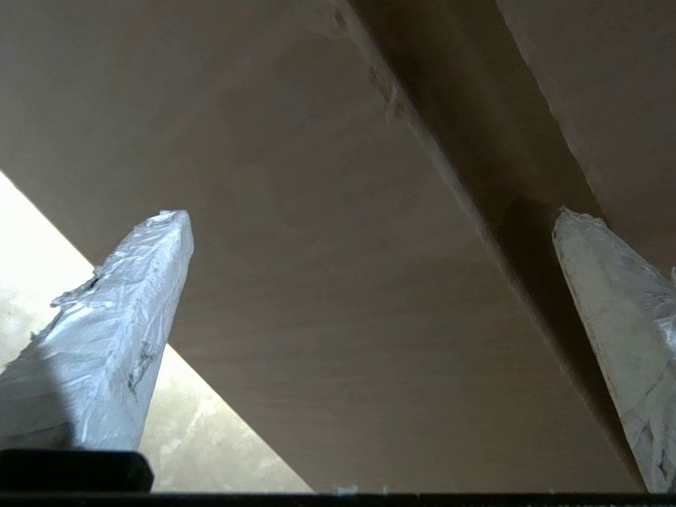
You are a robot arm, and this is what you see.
The distance from the camera to the surface at (367, 332) is 18.9 cm.
Relative to the camera, the surface at (592, 401) sits at a depth of 15.5 cm.
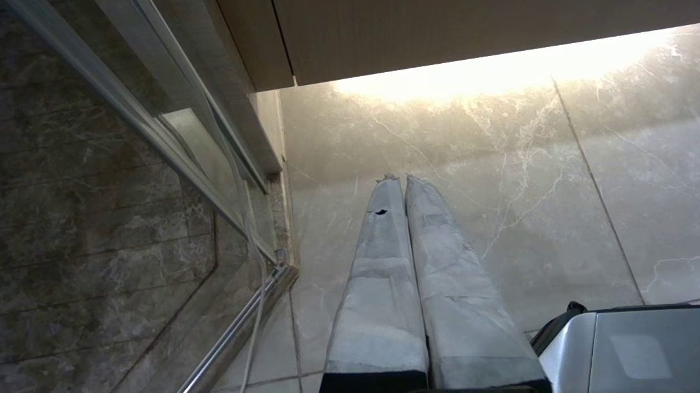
The distance from the camera to the surface at (443, 147) is 80.6 cm.
Relative to the camera, the surface at (472, 222) sits at a depth of 74.1 cm.
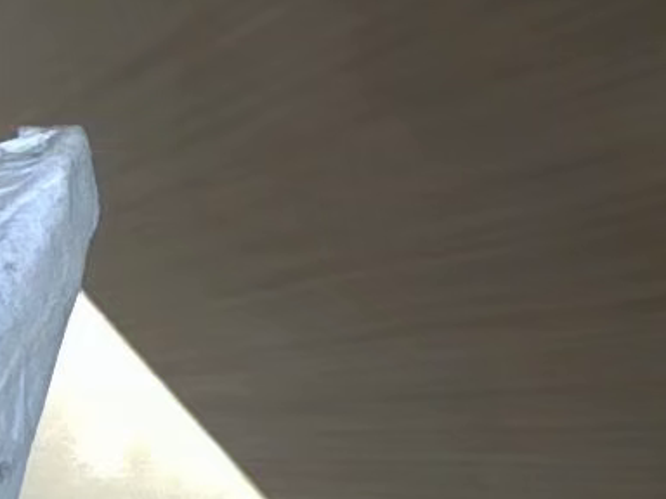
The distance from the camera to the surface at (316, 194) is 21.4 cm.
Relative to the camera, the surface at (347, 482) sits at a depth of 29.3 cm.
